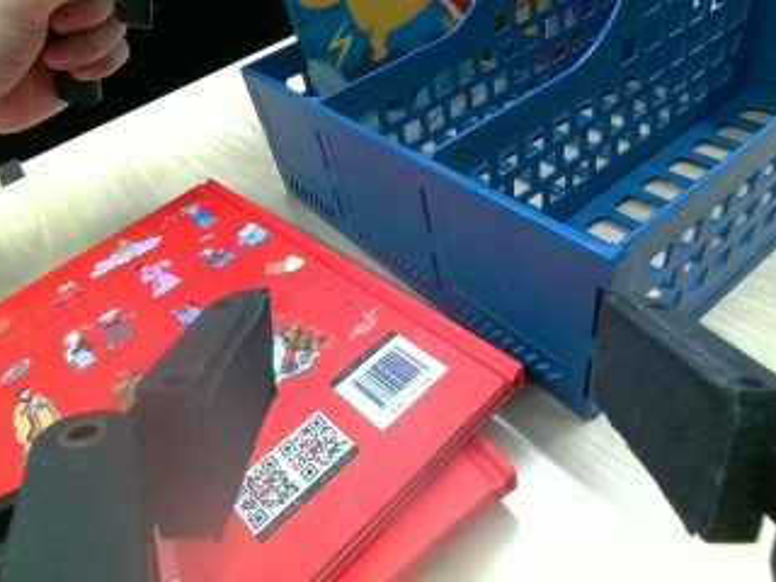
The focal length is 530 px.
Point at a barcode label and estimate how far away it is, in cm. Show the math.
Position in the image: (396, 369)
Edges: (358, 408), (418, 348)
Size in the image = √((418 − 358)² + (408 − 348)²) = 85 px
Real size ≈ 3.2 cm
Depth = focal length × real size ÷ size in the image = 530 × 3.2 ÷ 85 = 20.0 cm
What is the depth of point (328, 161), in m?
0.276
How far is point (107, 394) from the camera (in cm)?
22.2
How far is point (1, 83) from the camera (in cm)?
27.3
